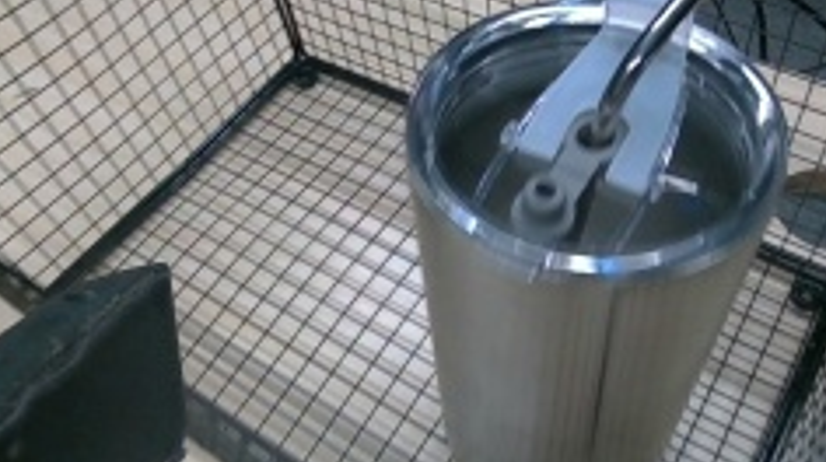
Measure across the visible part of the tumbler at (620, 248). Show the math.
Real size ~ 7.9 cm
Edge pixels: (426, 275), (766, 228)
Size in pixels = sqrt((766 - 426)**2 + (275 - 228)**2) = 343 px
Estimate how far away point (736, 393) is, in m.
0.31
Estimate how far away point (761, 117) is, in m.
0.18
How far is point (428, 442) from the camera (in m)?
0.31
